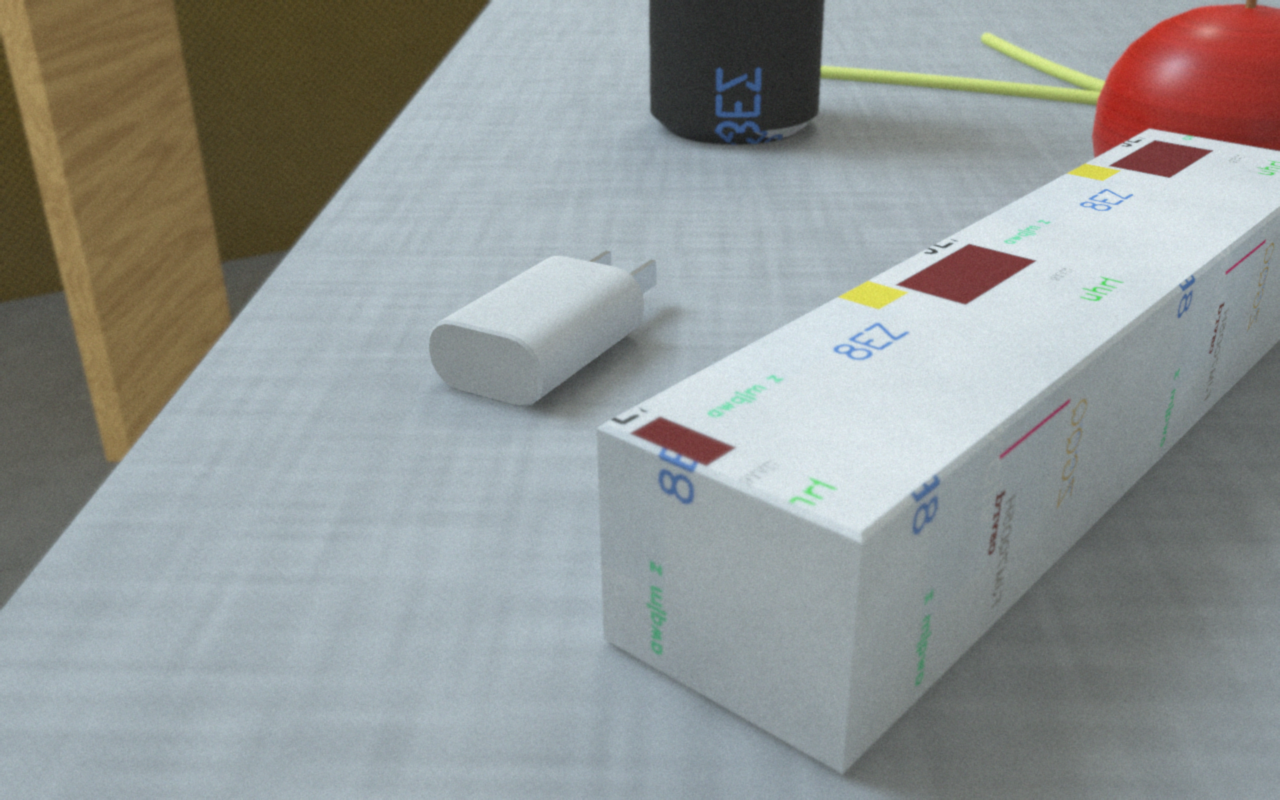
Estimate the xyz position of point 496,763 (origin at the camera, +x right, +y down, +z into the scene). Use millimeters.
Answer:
(-19, 49, 168)

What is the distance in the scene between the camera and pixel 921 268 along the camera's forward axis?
0.22m

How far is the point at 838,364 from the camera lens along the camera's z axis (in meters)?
0.19

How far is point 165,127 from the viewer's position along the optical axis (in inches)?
80.23

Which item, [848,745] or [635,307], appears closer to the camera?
[848,745]

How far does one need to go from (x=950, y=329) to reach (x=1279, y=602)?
0.221 feet

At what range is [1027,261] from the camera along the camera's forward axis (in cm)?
22.4

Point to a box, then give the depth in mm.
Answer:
[932,439], 167 mm

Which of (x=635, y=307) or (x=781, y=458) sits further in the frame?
(x=635, y=307)

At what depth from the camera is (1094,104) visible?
0.46 metres

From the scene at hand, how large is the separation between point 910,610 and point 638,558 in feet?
0.13

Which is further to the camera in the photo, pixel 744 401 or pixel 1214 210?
pixel 1214 210

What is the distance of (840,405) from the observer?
0.18m

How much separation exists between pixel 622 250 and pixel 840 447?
0.595 ft

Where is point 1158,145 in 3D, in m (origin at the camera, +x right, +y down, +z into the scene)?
(0.119, -0.058, 0.286)

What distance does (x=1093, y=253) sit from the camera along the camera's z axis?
0.23 m

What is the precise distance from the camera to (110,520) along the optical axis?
8.77 inches

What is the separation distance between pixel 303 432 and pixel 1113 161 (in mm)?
184
